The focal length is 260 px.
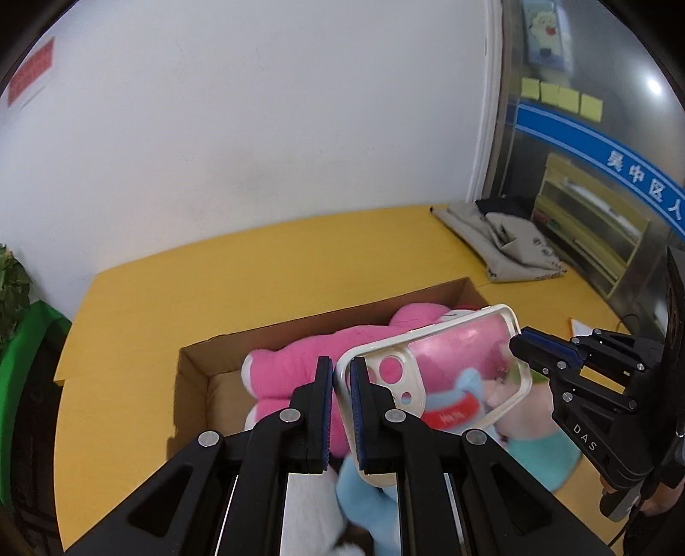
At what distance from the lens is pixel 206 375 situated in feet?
1.091

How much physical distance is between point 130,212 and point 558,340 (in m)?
0.817

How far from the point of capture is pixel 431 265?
0.561 meters

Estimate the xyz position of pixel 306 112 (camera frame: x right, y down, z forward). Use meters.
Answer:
(-0.078, -0.429, 0.507)

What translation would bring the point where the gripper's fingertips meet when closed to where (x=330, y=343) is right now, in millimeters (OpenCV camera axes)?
(-10, 20, 160)

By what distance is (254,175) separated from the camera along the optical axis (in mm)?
576

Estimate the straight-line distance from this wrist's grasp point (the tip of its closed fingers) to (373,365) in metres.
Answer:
0.021

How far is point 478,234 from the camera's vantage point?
2.011 feet

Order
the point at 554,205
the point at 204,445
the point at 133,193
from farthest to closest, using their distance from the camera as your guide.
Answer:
the point at 554,205, the point at 133,193, the point at 204,445

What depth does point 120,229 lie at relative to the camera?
50.5 centimetres

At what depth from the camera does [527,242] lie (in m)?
0.579

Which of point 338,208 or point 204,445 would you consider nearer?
point 204,445

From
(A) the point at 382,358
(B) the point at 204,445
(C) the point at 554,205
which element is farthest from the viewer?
(C) the point at 554,205

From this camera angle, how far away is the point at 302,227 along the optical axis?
679 mm

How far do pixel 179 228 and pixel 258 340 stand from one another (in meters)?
0.474

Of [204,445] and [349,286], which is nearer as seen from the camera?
[204,445]

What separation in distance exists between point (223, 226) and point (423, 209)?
603mm

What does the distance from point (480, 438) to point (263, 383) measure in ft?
0.872

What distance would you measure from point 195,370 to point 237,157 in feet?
1.587

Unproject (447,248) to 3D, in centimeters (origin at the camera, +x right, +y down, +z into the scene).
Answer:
(27.3, -11.6, 61.8)

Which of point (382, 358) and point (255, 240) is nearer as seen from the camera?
point (382, 358)

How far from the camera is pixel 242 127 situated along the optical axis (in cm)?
48.3

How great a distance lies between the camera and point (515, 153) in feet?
2.239

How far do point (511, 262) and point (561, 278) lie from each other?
21.5 centimetres

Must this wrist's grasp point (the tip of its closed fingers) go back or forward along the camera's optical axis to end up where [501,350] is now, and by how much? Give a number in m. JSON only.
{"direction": "forward", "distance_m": 0.040}

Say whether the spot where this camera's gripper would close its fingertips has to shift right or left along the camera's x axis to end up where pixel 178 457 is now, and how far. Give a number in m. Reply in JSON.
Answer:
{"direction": "left", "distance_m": 0.046}

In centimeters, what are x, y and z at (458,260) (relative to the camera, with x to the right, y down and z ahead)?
(28.6, -8.2, 58.2)
